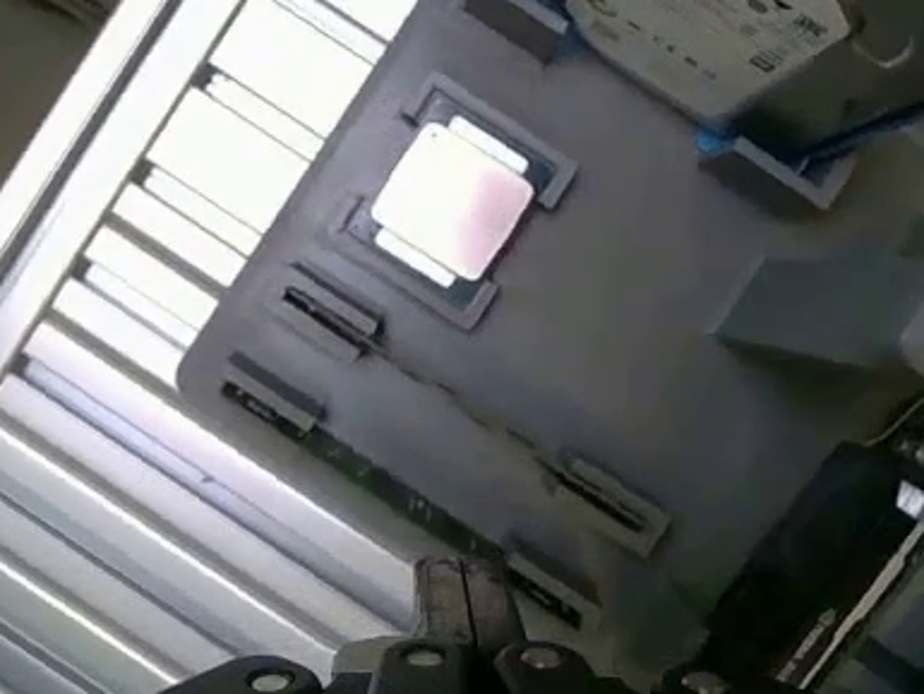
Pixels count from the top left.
Q1. How wide should I open the fingers to get around the square silver processor near [457, 195] in centimetres?
A1. around 4.3 centimeters

Q2. What's the depth of the square silver processor near [457, 195] in this frame in centimetres?
A2. around 30.2 centimeters

